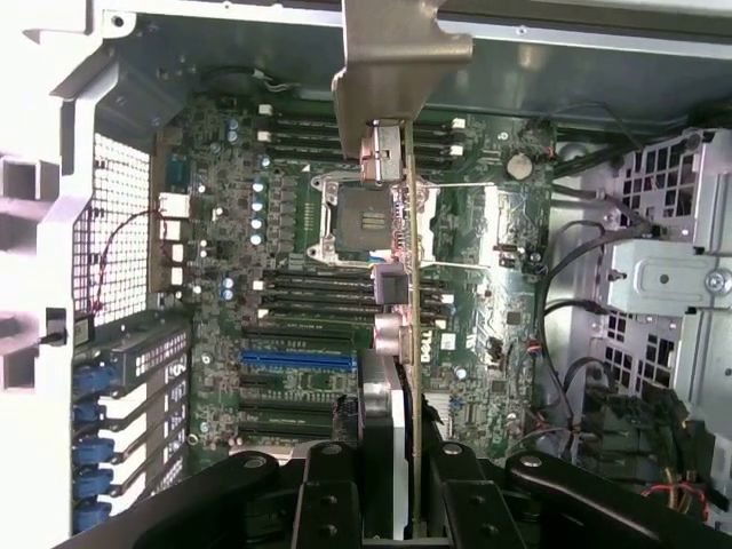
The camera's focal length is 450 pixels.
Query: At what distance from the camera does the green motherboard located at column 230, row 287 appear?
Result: 359 mm.
